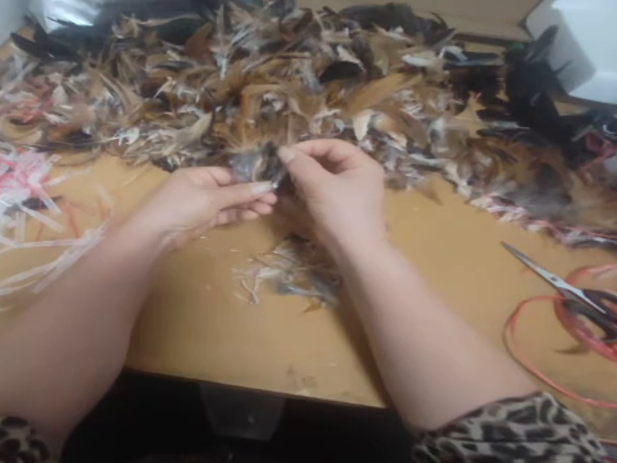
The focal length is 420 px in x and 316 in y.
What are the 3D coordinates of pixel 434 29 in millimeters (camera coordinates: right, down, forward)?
(188, -417, 700)

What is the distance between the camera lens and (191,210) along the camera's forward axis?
30.3 centimetres

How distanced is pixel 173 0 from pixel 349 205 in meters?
0.466

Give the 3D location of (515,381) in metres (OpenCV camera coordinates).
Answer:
(0.127, 0.127, 0.304)

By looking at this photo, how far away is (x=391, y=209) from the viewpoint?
48.1cm

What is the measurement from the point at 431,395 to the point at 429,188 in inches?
11.37

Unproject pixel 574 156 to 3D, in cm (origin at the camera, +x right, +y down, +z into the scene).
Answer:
(30.3, -11.8, 57.2)

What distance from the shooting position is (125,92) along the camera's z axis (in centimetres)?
41.3

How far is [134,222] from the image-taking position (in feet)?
0.943

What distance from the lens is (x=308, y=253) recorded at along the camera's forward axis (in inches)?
15.74

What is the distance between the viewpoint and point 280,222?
1.396 feet

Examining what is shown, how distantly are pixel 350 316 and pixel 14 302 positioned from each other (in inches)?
11.18

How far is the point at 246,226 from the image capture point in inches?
16.20

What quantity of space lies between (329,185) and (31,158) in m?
0.301

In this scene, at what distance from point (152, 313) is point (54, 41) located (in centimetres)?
44.2

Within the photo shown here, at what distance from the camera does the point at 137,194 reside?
39.3cm

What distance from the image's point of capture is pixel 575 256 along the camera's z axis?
0.505 m
